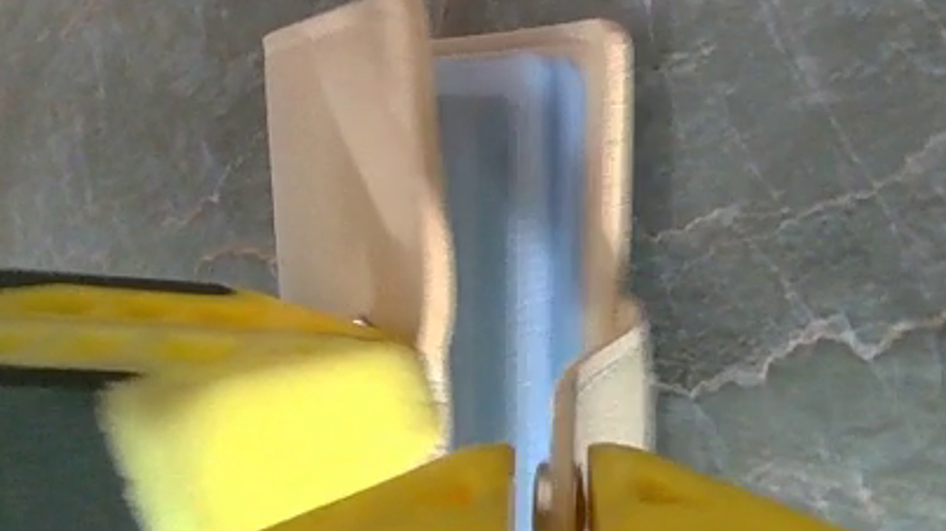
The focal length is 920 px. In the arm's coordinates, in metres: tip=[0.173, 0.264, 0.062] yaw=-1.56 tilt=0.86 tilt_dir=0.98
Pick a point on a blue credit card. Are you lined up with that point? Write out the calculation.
Blue credit card: pixel (511, 108)
Spot straight below the gripper: (797, 394)
Gap right in the picture ~ -0.042 m
Gap up in the picture ~ 0.040 m
Picture right, in the arm's axes = (cos(yaw), sin(yaw)) = (cos(-1.56), sin(-1.56)) = (0.011, -1.000)
Picture up, in the arm's axes = (-sin(yaw), cos(yaw)) = (1.000, 0.011)
Move = gap right * picture right + gap up * picture up = -0.042 * (0.011, -1.000) + 0.040 * (1.000, 0.011) = (0.040, 0.042) m
New position = tip + move = (0.173, 0.264) + (0.040, 0.042) = (0.213, 0.306) m
Distance to move = sqrt(0.040**2 + 0.042**2) = 0.058 m
Lined up (within 0.02 m)? 0.058 >= 0.02, so no
